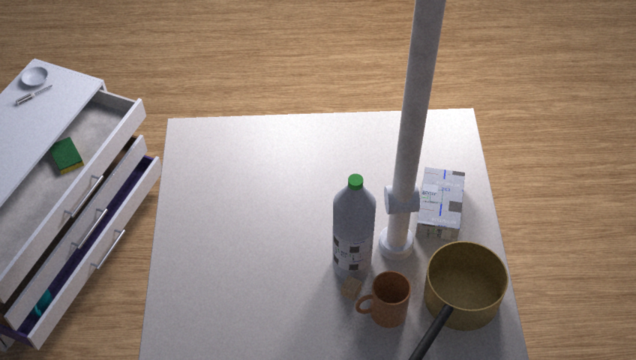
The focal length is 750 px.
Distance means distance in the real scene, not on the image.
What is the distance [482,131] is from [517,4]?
81.6 cm

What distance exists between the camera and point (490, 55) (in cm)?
320.0

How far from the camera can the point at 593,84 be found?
10.123 feet

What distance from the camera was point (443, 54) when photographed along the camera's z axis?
3207 mm

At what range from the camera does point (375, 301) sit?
1.553 m

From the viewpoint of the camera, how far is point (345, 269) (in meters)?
1.650

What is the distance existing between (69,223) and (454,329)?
1.391 meters

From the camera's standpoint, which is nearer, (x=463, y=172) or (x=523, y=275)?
(x=463, y=172)

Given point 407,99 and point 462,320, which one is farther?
point 462,320

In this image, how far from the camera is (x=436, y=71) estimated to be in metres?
3.142

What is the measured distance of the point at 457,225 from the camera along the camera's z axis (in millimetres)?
1698

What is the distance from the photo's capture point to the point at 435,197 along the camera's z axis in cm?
174.7

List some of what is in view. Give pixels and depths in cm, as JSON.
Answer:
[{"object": "pot", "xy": [463, 287], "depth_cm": 166.1}, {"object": "cube", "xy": [351, 288], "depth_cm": 162.9}]

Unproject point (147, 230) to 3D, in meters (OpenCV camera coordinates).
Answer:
(-0.607, 0.180, 2.663)

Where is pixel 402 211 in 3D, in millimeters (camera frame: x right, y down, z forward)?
(177, 65, 1570)

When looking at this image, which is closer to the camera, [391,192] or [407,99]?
[407,99]

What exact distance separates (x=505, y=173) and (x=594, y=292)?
0.553m

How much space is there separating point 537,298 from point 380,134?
0.927 m
